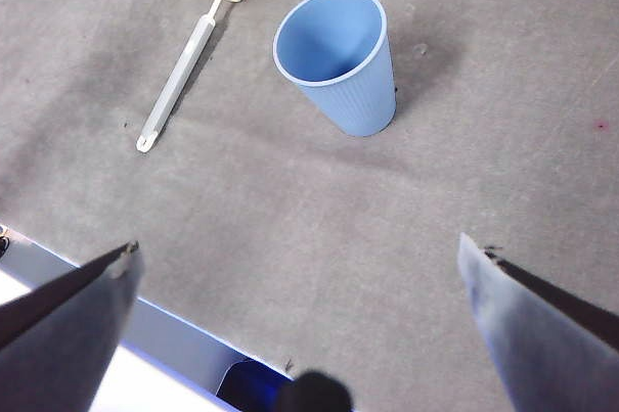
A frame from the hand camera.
[INFO] TCP line-up move for the cup: 3.0 cm right, then 1.2 cm up
[INFO] depth of the cup: 40.0 cm
